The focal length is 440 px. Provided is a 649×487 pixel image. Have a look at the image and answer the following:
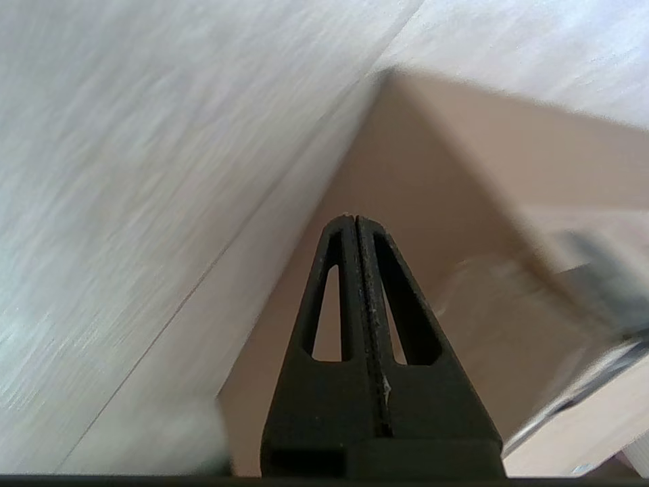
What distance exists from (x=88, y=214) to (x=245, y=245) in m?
0.08

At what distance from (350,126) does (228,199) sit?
62 mm

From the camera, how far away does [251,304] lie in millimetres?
266

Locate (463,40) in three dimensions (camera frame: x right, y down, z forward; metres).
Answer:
(0.056, -0.082, 0.180)

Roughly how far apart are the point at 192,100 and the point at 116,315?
0.13 m

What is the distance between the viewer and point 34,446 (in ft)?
0.96

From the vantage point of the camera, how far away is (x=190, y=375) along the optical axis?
308mm

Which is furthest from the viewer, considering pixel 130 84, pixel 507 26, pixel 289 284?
pixel 289 284

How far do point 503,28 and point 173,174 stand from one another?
0.15 metres

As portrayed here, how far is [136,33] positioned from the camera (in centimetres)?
12.7

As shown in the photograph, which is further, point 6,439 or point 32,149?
point 6,439

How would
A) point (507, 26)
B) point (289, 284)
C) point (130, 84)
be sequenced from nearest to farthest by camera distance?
1. point (130, 84)
2. point (507, 26)
3. point (289, 284)

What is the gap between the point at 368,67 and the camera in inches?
6.79

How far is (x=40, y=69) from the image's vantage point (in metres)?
0.12

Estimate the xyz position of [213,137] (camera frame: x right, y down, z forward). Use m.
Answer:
(-0.042, -0.040, 0.166)

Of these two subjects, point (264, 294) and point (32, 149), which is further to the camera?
point (264, 294)

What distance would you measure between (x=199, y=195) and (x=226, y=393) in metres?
0.20

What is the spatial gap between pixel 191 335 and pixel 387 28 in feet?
0.66

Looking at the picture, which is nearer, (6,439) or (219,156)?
(219,156)

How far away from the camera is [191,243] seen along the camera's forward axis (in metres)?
0.21

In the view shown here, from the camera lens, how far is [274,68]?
0.15 meters

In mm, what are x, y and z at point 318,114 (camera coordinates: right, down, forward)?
(-3, -52, 180)

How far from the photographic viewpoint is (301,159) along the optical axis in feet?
0.64
